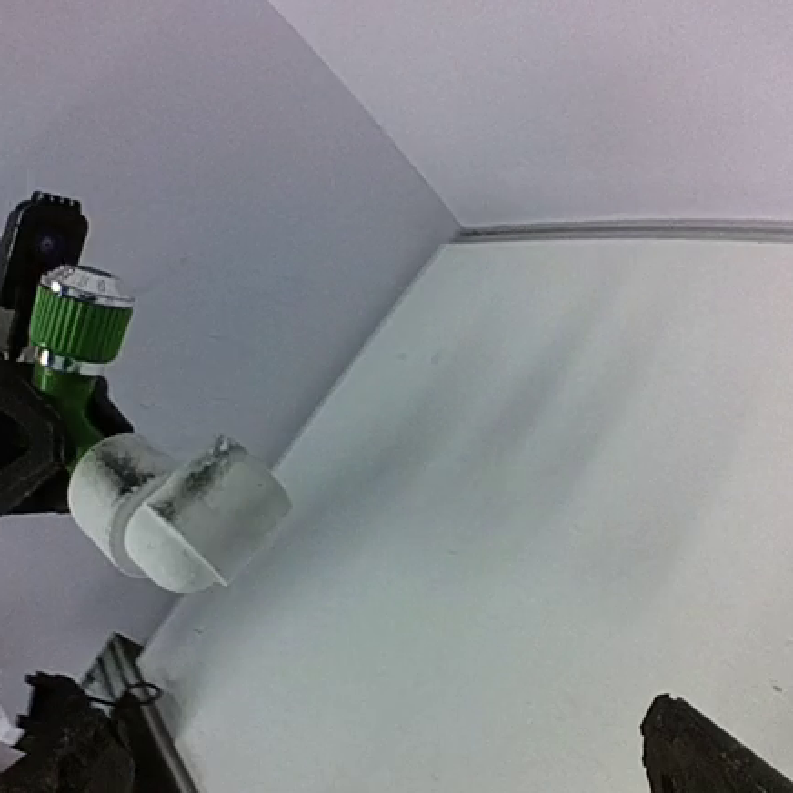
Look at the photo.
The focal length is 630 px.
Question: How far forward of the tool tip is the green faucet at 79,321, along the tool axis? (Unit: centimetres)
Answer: 15 cm

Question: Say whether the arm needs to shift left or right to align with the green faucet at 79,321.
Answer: left

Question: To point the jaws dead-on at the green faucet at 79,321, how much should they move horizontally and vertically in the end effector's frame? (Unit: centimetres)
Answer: left by 12 cm, then up by 3 cm

